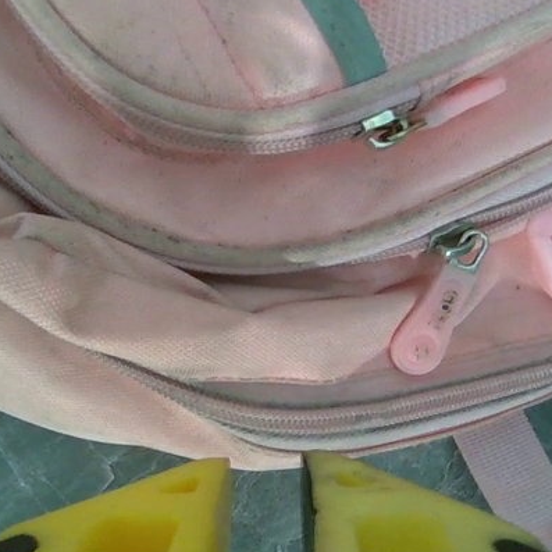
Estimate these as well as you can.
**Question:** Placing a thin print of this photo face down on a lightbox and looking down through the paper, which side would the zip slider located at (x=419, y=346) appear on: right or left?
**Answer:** left

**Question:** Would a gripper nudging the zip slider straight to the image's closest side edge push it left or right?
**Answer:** right

